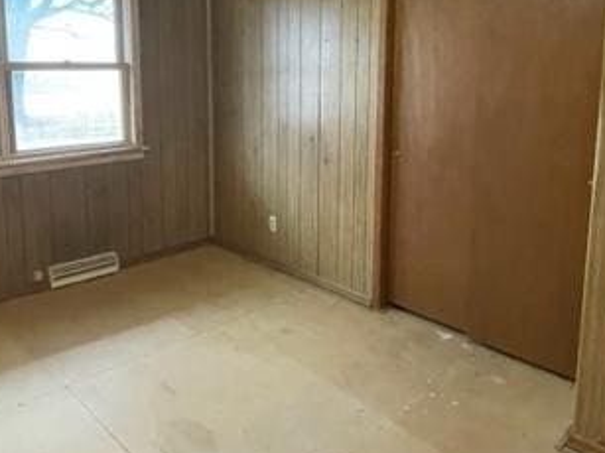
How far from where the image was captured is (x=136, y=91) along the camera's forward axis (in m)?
3.82

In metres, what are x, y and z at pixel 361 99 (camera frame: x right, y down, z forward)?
(0.36, -0.78, 3.17)

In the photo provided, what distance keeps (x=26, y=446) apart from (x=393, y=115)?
2.34 meters

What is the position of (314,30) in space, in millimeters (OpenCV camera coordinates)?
(78, -1272, 3318)

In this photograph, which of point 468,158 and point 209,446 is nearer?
point 209,446

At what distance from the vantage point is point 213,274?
13.0ft

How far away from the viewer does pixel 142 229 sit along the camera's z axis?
4.11 m

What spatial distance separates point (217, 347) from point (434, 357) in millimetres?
1126

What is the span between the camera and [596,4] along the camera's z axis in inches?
85.9

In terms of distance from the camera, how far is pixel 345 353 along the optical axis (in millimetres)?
2950

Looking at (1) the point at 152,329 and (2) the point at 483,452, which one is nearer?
(2) the point at 483,452

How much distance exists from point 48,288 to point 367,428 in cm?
236

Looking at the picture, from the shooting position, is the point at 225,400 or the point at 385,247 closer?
the point at 225,400

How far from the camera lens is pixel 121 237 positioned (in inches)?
158

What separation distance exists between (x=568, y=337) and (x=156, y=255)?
113 inches

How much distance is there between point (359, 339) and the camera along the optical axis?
10.1 feet

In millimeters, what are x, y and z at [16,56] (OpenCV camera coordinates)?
(-1764, -1065, 3253)

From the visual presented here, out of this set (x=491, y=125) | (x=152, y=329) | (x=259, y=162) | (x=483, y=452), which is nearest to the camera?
(x=483, y=452)

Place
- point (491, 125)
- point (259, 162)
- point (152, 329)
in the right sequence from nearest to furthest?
point (491, 125)
point (152, 329)
point (259, 162)

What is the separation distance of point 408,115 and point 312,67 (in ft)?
2.50

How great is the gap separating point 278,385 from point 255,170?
5.92ft

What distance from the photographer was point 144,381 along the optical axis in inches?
107

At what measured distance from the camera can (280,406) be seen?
253 centimetres
